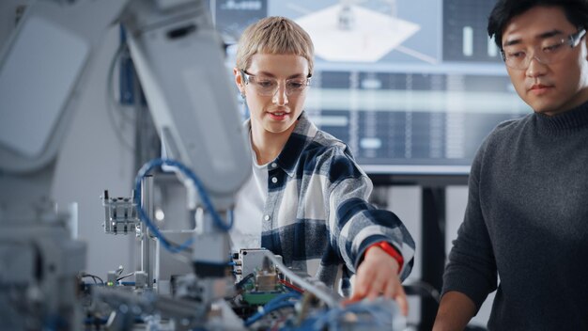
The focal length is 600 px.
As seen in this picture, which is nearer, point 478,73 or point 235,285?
point 235,285

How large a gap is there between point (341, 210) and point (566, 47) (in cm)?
71

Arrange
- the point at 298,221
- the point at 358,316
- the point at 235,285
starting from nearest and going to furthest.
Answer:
the point at 358,316
the point at 235,285
the point at 298,221

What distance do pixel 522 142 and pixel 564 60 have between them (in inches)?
11.3

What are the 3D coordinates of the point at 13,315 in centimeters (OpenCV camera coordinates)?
(-38, 20, 80)

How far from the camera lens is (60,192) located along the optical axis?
9.20 feet

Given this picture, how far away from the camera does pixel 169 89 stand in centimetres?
96

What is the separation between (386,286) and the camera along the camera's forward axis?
103cm

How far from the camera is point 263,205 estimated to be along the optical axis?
181cm

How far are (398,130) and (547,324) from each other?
5.11 ft

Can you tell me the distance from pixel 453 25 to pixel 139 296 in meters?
2.43

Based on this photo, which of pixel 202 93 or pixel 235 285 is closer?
pixel 202 93

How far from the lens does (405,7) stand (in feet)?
9.57

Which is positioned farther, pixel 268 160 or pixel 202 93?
pixel 268 160

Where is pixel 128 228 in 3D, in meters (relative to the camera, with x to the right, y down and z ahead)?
(-0.38, 0.15, 1.38)

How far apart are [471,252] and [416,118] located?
134cm

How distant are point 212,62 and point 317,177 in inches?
28.6

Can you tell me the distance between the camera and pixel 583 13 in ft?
5.05

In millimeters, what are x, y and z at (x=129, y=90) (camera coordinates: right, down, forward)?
(-758, -343, 2740)

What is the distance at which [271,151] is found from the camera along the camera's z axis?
1.83 metres

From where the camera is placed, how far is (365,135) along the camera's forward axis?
295cm

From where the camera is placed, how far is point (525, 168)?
5.45 feet

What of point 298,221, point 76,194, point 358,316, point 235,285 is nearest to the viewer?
point 358,316
